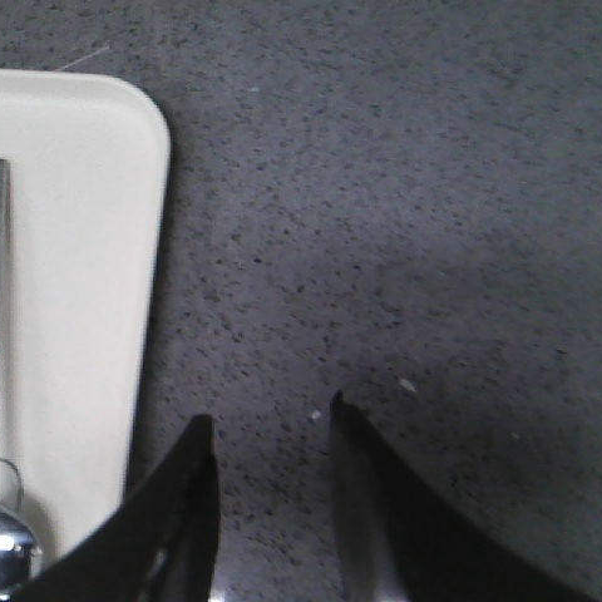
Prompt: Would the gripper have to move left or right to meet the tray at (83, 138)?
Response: The tray at (83, 138)? left.

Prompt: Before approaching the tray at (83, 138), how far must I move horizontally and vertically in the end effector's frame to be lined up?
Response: You'd move 8.1 centimetres left and 3.7 centimetres up.

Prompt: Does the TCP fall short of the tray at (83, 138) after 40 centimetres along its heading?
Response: no

